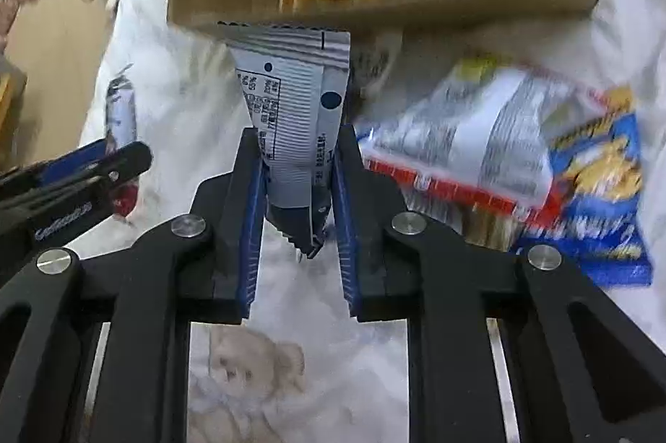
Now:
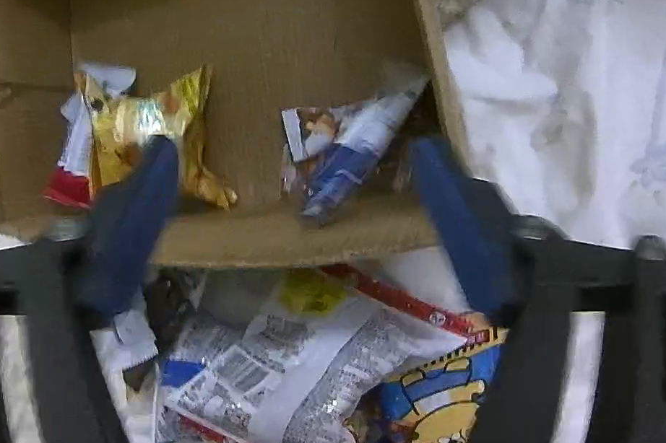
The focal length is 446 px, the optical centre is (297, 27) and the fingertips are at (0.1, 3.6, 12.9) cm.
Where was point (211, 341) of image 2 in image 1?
[401, 105]
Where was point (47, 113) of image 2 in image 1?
out of view
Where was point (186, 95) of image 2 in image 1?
out of view
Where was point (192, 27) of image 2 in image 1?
out of view
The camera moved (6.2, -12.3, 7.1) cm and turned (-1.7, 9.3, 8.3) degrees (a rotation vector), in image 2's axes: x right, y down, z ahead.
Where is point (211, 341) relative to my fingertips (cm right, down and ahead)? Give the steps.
In image 1: (401, 105)
Lens distortion: too large to triangulate
Depth by eye ≈ 18.5 cm
Right of the camera ≈ -4.5 cm
Down from the camera ≈ 16.2 cm
Offset = (right, down, depth) − fingertips = (-4.5, 16.2, 18.5) − (0.1, 3.6, 12.9) = (-4.6, 12.6, 5.6) cm
If I closed now, would that point be between the fingertips? no
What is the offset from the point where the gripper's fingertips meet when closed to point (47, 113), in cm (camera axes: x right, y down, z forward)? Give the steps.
In image 1: out of view, so can't triangulate
Depth by eye ≈ 29.1 cm
Right of the camera ≈ -18.7 cm
Down from the camera ≈ 6.4 cm
Offset = (right, down, depth) − fingertips = (-18.7, 6.4, 29.1) − (0.1, 3.6, 12.9) = (-18.8, 2.8, 16.2) cm
If I closed now, would that point be between the fingertips? no
